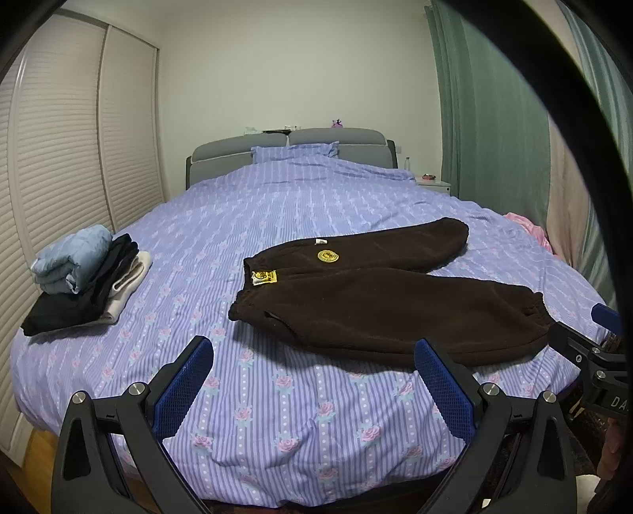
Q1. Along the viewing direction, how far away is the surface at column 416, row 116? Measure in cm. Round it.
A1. Around 189 cm.

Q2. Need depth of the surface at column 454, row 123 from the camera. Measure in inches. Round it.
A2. Estimated at 63 in.

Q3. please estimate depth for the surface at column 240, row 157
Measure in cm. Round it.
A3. The camera is 180 cm from the surface at column 240, row 157.

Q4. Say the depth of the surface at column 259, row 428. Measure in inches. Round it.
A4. The depth is 9 in.

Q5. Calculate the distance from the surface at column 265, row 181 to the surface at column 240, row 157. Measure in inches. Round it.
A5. roughly 24 in

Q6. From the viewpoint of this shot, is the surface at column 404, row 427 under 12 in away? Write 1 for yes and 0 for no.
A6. 1

